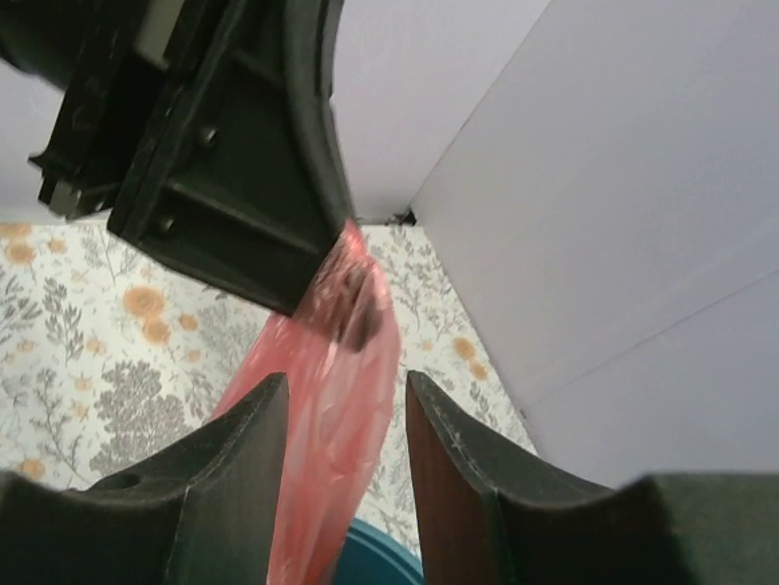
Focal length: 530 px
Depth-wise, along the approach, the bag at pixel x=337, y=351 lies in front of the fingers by 1.8 cm.
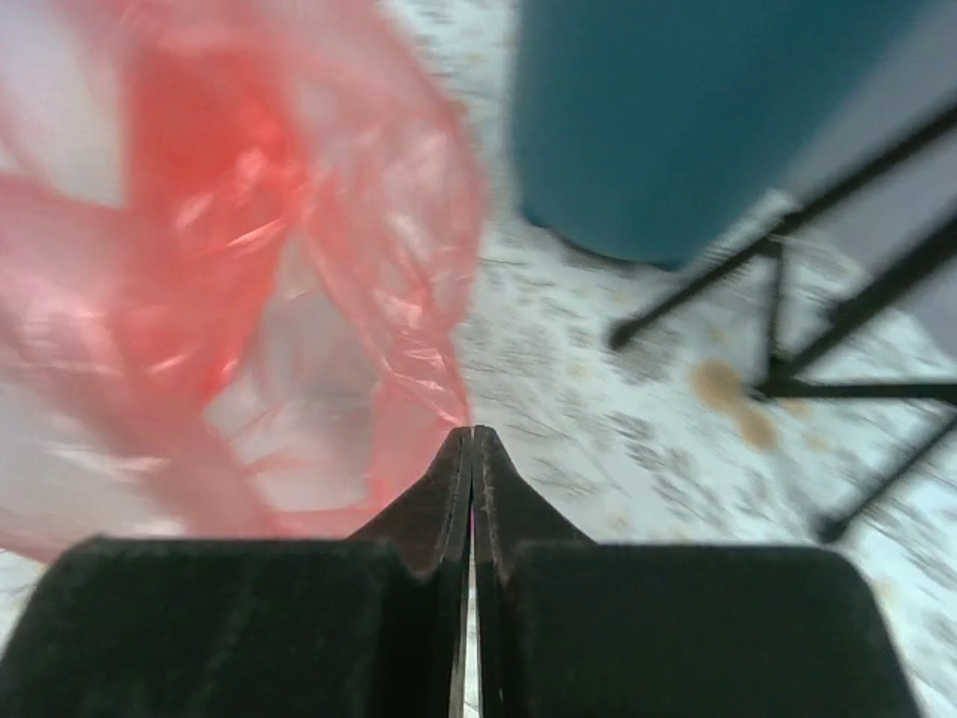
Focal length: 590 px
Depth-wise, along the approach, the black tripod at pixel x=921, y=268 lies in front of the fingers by 12.9 cm.
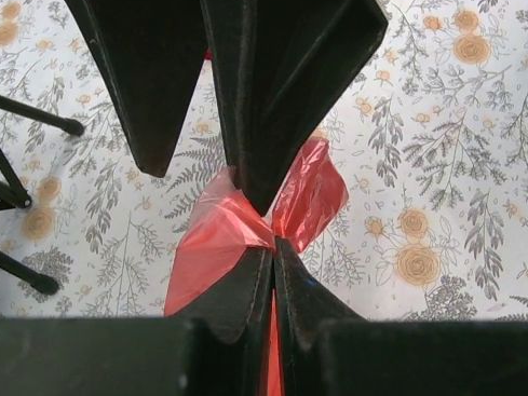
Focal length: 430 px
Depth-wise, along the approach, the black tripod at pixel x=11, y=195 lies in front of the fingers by 20.2 cm.
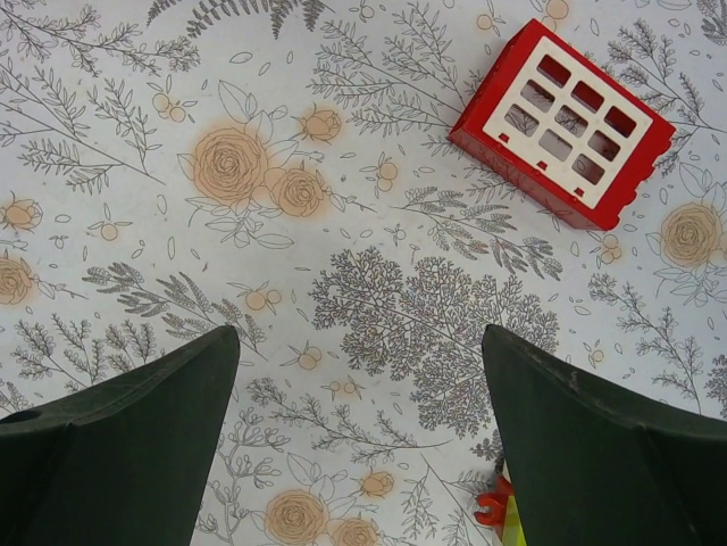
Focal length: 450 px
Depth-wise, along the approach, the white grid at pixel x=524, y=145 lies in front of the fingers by 11.5 cm.
